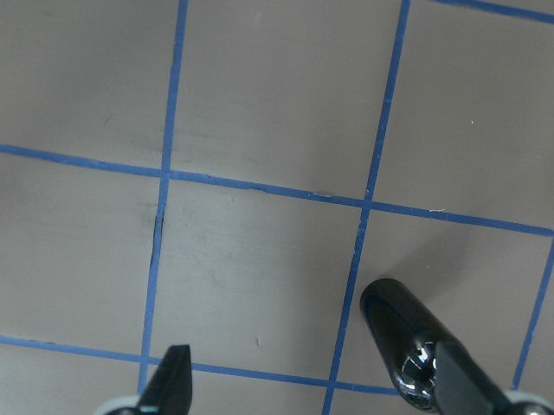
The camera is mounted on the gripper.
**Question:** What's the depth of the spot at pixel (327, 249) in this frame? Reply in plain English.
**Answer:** The spot at pixel (327, 249) appears at a camera distance of 0.487 meters.

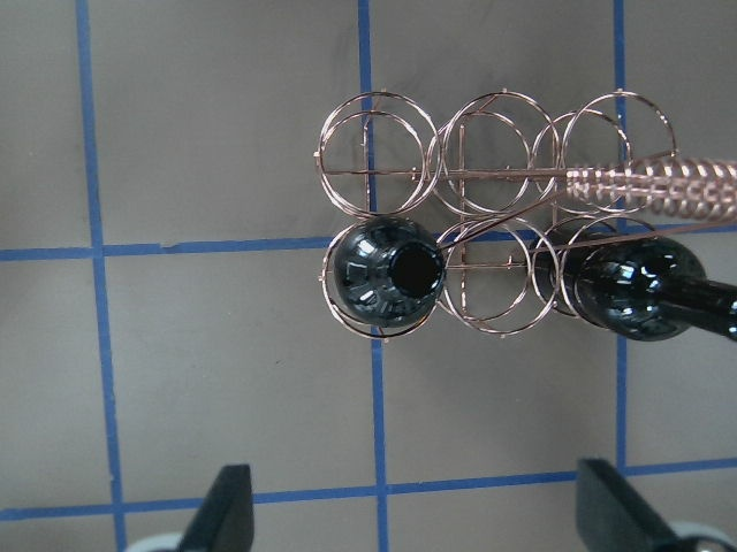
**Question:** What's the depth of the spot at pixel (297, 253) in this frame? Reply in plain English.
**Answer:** The spot at pixel (297, 253) appears at a camera distance of 0.483 meters.

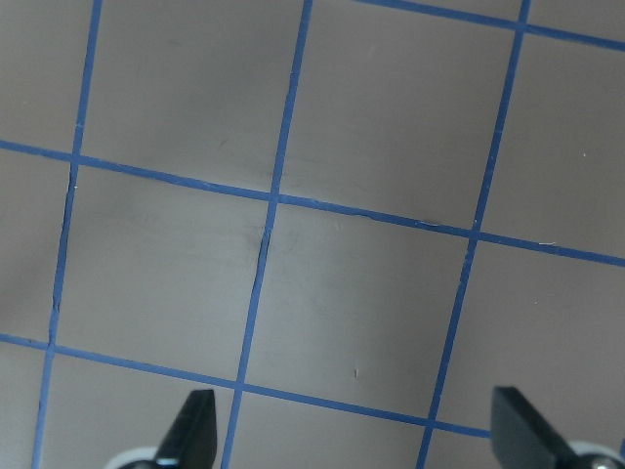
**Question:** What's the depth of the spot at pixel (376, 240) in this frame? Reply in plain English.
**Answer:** The spot at pixel (376, 240) appears at a camera distance of 0.536 meters.

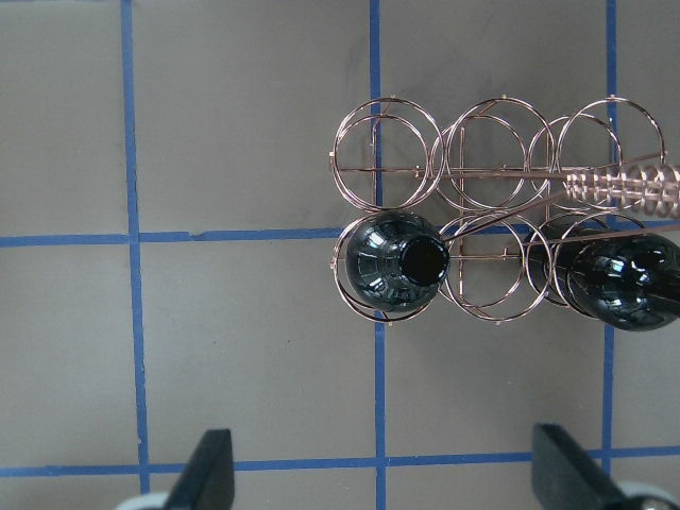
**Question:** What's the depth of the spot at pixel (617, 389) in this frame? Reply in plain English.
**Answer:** The spot at pixel (617, 389) appears at a camera distance of 0.510 meters.

